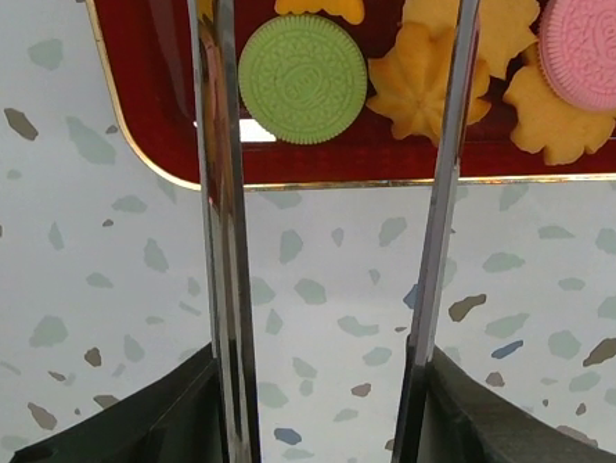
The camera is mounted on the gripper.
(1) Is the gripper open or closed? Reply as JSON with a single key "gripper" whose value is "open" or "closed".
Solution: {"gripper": "open"}
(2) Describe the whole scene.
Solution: A dark red tray with a gold rim sits at the top of the view, holding a green round cookie, a pink round cookie and several golden-yellow pieces with wavy edges. The tray rests on a pale surface speckled with grey-green and brown flecks. Two long gripper fingers reach up from the bottom of the view and over the tray.
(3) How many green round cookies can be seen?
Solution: Just one.
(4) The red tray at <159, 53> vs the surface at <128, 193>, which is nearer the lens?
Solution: The red tray at <159, 53>.
